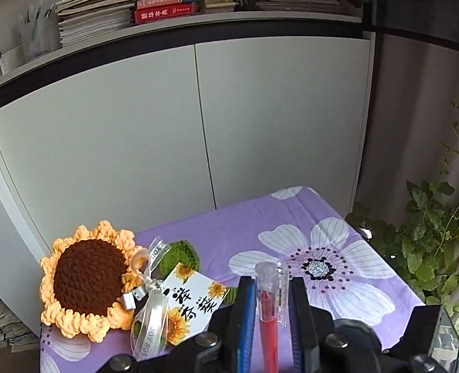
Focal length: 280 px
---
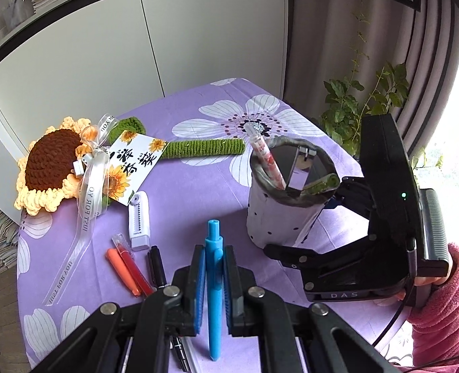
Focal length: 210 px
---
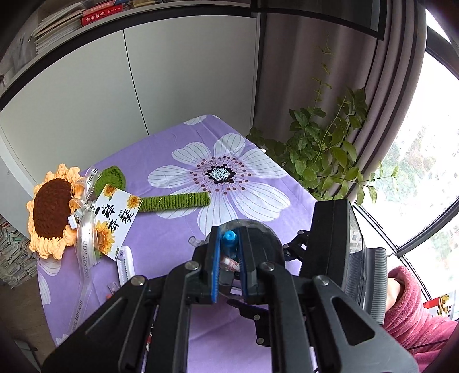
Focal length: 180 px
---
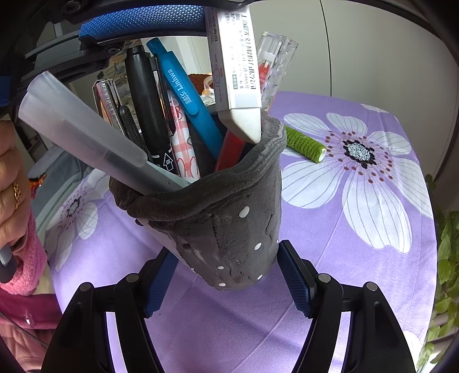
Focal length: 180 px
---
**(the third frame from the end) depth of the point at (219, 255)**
About 11.0cm.

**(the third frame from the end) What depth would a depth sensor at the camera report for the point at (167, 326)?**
It's about 5.9cm away.

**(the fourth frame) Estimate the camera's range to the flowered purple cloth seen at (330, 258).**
Looks like 11.0cm.

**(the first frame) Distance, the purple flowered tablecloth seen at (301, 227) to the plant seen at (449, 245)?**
About 42.1cm.

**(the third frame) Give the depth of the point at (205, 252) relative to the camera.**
The depth is 8.9cm.

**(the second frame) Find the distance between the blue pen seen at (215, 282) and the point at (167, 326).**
Straight line: 5.7cm.

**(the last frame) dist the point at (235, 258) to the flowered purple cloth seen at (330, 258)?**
I'd say 8.6cm.

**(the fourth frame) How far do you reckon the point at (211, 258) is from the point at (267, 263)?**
About 4.3cm, straight-line.

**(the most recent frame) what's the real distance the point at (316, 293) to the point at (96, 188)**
About 34.5cm apart.

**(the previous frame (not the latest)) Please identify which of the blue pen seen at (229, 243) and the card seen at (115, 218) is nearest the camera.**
The blue pen is closer.

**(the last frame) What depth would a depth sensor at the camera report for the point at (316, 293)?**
6.5cm, roughly.

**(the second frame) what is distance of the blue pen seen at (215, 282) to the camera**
Looks like 11.4cm.

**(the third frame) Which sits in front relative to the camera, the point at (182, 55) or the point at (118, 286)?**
The point at (118, 286) is the nearer one.

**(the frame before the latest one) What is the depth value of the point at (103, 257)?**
It's 21.5cm away.

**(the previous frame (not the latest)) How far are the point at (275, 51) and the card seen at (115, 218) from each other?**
My estimate is 83.2cm.

